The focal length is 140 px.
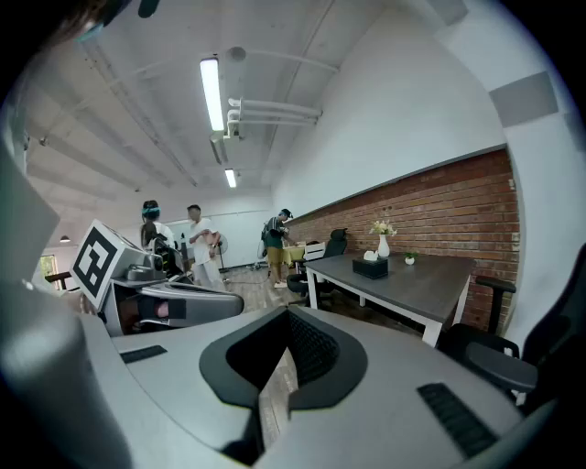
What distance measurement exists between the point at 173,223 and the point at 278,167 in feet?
14.57

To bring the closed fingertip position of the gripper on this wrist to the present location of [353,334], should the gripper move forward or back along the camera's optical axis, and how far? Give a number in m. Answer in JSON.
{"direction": "back", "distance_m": 0.042}

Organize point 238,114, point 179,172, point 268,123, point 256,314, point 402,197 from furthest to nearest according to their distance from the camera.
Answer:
point 179,172 → point 268,123 → point 238,114 → point 402,197 → point 256,314

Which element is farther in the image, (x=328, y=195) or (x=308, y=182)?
(x=308, y=182)

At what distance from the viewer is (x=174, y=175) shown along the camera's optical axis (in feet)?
11.52

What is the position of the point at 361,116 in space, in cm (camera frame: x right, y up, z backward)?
(73.8, 126.1, -108.1)

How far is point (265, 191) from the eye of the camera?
5.20 m

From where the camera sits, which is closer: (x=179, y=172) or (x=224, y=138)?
(x=224, y=138)

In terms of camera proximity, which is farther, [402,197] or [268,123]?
[268,123]

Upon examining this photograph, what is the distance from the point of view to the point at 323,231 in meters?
2.46

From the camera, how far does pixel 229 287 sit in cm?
304.1

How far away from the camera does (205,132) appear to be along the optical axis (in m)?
2.16

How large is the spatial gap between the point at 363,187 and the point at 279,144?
2486 millimetres

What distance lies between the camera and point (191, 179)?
3675 millimetres

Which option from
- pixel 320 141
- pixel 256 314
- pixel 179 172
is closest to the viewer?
pixel 256 314

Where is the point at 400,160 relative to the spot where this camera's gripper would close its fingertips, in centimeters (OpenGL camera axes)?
(90.5, 67.9, -76.3)

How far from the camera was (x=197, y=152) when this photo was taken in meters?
2.71

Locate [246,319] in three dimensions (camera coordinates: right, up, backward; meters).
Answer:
(-0.030, -0.055, -0.083)

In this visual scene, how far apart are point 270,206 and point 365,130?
14.523ft

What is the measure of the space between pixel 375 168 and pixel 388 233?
2.071 feet

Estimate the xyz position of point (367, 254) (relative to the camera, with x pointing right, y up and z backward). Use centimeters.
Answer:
(49.8, -10.9, -82.4)

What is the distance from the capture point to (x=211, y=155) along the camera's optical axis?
298.0 centimetres

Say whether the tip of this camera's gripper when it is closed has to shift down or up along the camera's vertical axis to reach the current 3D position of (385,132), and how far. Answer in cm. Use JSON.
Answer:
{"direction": "up", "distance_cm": 98.4}

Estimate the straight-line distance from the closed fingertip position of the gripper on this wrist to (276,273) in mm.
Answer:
2842

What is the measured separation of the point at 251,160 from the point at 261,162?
0.30 m

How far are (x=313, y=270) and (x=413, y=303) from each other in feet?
2.79

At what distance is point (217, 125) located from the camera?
62.89 inches
